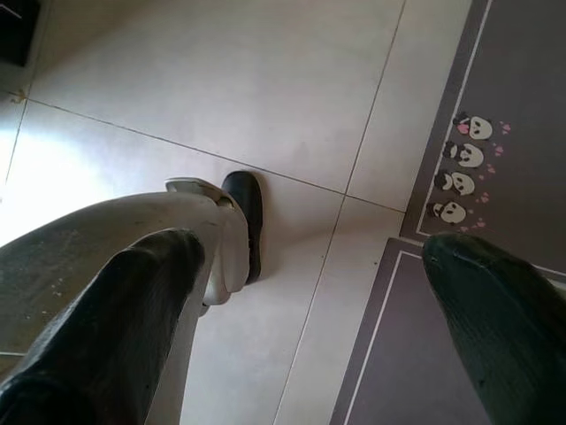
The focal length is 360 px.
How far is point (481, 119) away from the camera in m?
0.623

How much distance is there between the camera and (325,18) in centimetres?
61.6

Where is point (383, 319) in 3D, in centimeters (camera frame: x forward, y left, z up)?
(64.9, -18.2, -19.8)

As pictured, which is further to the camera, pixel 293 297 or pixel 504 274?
pixel 293 297

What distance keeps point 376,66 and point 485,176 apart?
271 mm

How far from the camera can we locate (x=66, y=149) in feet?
2.103

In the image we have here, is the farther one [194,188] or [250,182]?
[250,182]

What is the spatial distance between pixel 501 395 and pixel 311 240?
1.882 feet

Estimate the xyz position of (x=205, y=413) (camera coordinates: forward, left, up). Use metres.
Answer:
(0.676, 0.146, -0.384)

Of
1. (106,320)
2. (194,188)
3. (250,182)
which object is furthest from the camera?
(250,182)

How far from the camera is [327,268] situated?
645 millimetres

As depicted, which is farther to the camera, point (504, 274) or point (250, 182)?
point (250, 182)

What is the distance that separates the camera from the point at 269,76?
62.5 centimetres

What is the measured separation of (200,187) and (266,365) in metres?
0.440

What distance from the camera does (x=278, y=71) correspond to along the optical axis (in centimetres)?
62.4

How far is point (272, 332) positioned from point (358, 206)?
27.8cm

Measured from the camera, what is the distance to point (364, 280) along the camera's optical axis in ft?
2.121

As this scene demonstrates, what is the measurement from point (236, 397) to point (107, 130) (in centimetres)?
54.3

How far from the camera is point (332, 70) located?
0.623 meters

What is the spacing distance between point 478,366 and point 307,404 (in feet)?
2.234

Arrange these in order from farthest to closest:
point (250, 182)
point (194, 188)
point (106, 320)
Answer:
point (250, 182), point (194, 188), point (106, 320)

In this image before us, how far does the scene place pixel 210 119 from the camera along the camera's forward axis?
0.632 m

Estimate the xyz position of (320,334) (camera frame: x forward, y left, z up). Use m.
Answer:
(0.659, -0.069, -0.229)
